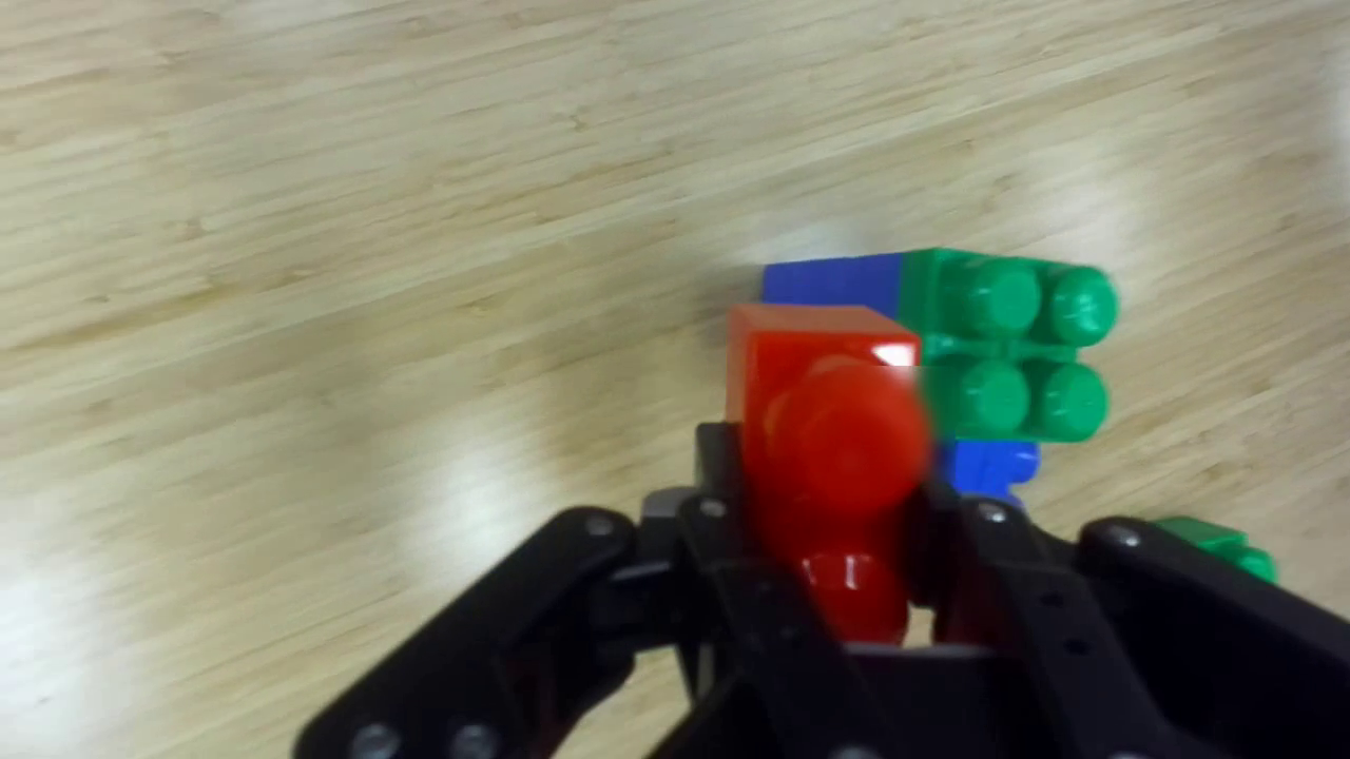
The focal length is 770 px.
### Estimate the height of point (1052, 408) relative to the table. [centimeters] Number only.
14

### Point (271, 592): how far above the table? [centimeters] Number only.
0

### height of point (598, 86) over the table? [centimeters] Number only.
0

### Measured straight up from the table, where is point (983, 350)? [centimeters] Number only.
13

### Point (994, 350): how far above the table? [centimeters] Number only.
13

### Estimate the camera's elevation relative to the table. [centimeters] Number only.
34

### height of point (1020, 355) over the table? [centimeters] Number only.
13

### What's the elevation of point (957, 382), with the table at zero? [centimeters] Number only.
13

